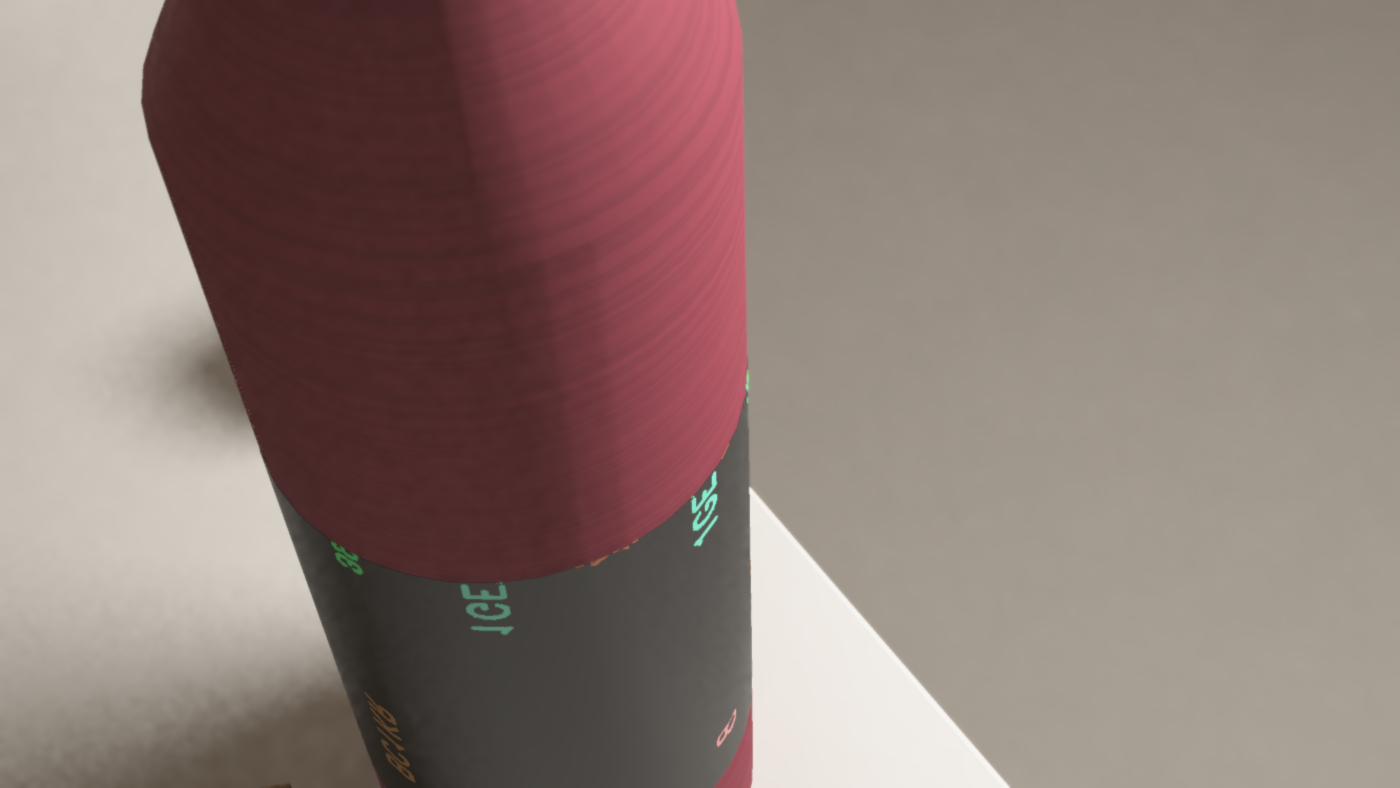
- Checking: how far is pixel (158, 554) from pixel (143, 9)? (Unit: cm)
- Around 21.1 cm
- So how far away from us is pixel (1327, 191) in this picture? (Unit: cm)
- Around 148.0 cm
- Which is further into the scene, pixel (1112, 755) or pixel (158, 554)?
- Pixel (1112, 755)
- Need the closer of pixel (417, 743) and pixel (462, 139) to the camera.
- Pixel (462, 139)
